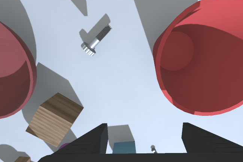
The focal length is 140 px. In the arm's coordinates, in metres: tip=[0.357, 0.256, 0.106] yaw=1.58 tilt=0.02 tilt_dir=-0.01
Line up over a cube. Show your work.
Cube: at (54, 119)
Where the gripper would land: (138, 90)
Offset right in the image ~ -0.104 m
Offset up in the image ~ -0.021 m
Image right, in the arm's axes = (cos(yaw), sin(yaw)) = (cos(1.58), sin(1.58)) = (-0.009, 1.000)
Image up, in the arm's axes = (-sin(yaw), cos(yaw)) = (-1.000, -0.009)
Move = offset right * image right + offset up * image up = -0.104 * (-0.009, 1.000) + (-0.021) * (-1.000, -0.009) = (0.022, -0.104) m
Target = tip + move = (0.357, 0.256) + (0.022, -0.104) = (0.379, 0.152) m
Length of the move = sqrt(0.022**2 + (-0.104)**2) = 0.106 m
Lined up before moving (within 0.02 m)? 0.106 >= 0.02, so no
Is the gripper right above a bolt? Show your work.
Bolt: at (95, 41)
Where the gripper would land: (138, 90)
Offset right in the image ~ -0.053 m
Offset up in the image ~ 0.067 m
Image right, in the arm's axes = (cos(yaw), sin(yaw)) = (cos(1.58), sin(1.58)) = (-0.009, 1.000)
Image up, in the arm's axes = (-sin(yaw), cos(yaw)) = (-1.000, -0.009)
Move = offset right * image right + offset up * image up = -0.053 * (-0.009, 1.000) + 0.067 * (-1.000, -0.009) = (-0.067, -0.054) m
Target = tip + move = (0.357, 0.256) + (-0.067, -0.054) = (0.290, 0.202) m
Length of the move = sqrt((-0.067)**2 + (-0.054)**2) = 0.086 m
Lined up (within 0.02 m)? 0.086 >= 0.02, so no
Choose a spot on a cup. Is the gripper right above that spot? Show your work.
Cup: at (216, 54)
Where the gripper would land: (138, 90)
Offset right in the image ~ 0.075 m
Offset up in the image ~ 0.053 m
Image right, in the arm's axes = (cos(yaw), sin(yaw)) = (cos(1.58), sin(1.58)) = (-0.009, 1.000)
Image up, in the arm's axes = (-sin(yaw), cos(yaw)) = (-1.000, -0.009)
Move = offset right * image right + offset up * image up = 0.075 * (-0.009, 1.000) + 0.053 * (-1.000, -0.009) = (-0.054, 0.075) m
Target = tip + move = (0.357, 0.256) + (-0.054, 0.075) = (0.303, 0.331) m
Length of the move = sqrt((-0.054)**2 + 0.075**2) = 0.092 m
Lined up (within 0.02 m)? 0.092 >= 0.02, so no
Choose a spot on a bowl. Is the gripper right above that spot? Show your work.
Bowl: at (0, 69)
Where the gripper would land: (138, 90)
Offset right in the image ~ -0.188 m
Offset up in the image ~ 0.034 m
Image right, in the arm's axes = (cos(yaw), sin(yaw)) = (cos(1.58), sin(1.58)) = (-0.009, 1.000)
Image up, in the arm's axes = (-sin(yaw), cos(yaw)) = (-1.000, -0.009)
Move = offset right * image right + offset up * image up = -0.188 * (-0.009, 1.000) + 0.034 * (-1.000, -0.009) = (-0.032, -0.188) m
Target = tip + move = (0.357, 0.256) + (-0.032, -0.188) = (0.325, 0.068) m
Length of the move = sqrt((-0.032)**2 + (-0.188)**2) = 0.191 m
Lined up (within 0.02 m)? 0.191 >= 0.02, so no
